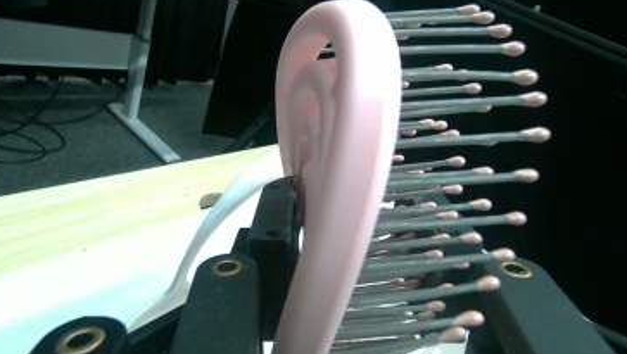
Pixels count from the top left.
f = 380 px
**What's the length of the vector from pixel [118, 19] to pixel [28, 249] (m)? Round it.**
1.51m or so.

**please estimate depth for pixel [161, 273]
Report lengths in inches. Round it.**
Approximately 11in.

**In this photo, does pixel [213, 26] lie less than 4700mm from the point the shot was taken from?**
Yes

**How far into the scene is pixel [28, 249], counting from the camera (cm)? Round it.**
Close to 27cm.

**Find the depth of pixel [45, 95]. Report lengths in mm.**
That's 1639mm.

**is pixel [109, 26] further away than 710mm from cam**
Yes

